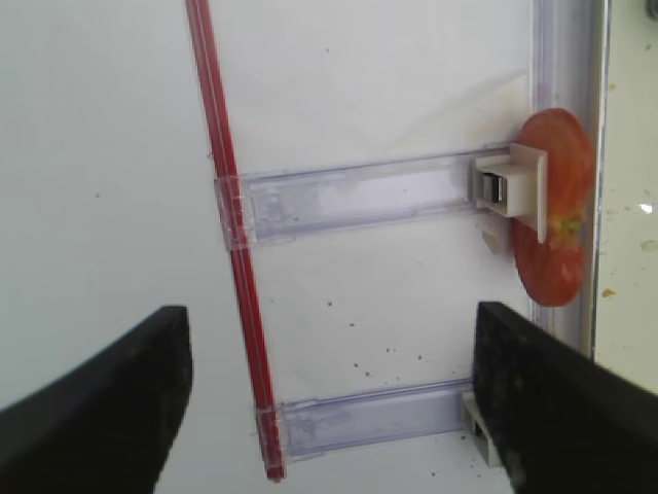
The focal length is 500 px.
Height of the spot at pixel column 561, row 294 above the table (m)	0.052
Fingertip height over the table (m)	0.151
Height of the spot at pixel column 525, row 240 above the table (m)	0.025
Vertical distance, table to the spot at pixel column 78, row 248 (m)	0.000
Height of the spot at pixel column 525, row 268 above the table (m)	0.026
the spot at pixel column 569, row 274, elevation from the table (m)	0.055
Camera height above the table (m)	0.259
